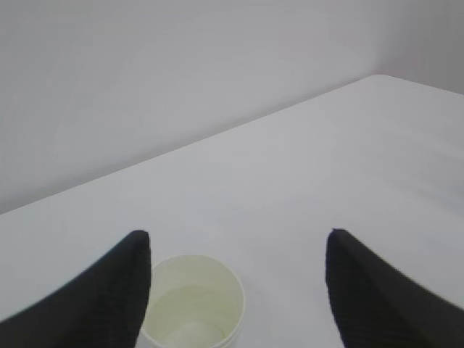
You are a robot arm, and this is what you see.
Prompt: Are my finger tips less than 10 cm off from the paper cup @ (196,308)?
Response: No.

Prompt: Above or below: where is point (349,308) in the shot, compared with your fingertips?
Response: Below.

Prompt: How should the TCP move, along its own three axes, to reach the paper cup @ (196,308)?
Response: 3.2 cm to the left, 14.0 cm down, 12.5 cm forward.

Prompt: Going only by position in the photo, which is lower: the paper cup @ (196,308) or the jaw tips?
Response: The paper cup @ (196,308).

